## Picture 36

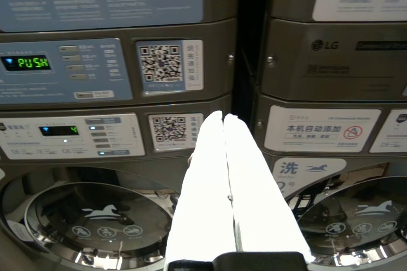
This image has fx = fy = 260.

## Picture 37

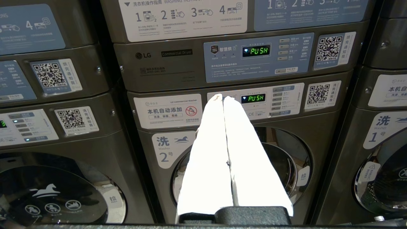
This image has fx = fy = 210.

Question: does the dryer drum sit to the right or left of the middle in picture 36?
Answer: right

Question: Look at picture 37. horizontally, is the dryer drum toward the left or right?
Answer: left

